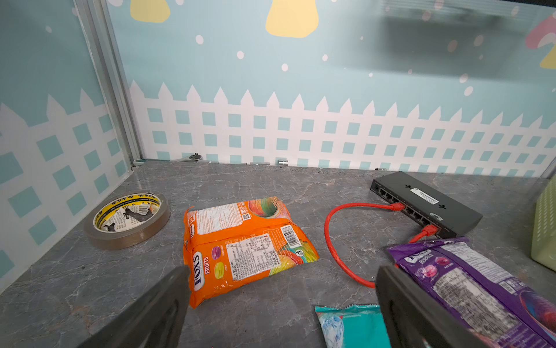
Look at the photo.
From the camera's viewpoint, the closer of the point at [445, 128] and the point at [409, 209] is the point at [409, 209].
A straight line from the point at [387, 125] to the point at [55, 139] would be sixty-seven centimetres long.
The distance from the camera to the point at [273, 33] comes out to forty centimetres.
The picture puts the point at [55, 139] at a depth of thirty-one centimetres.
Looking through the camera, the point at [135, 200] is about thirty-one centimetres away.
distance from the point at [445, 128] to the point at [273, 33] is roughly fifty centimetres
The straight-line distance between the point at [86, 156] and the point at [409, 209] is sixty-one centimetres.
